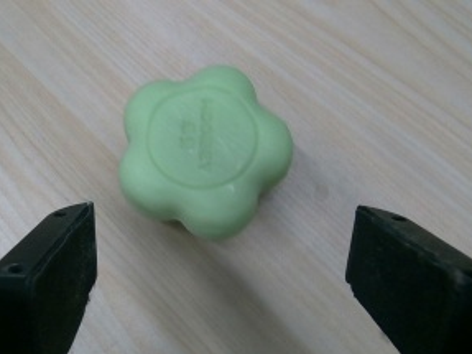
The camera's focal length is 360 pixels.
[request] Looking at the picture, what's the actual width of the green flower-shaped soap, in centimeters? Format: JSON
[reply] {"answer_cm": 5.8}
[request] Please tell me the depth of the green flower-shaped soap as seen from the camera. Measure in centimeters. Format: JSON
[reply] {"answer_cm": 12.3}
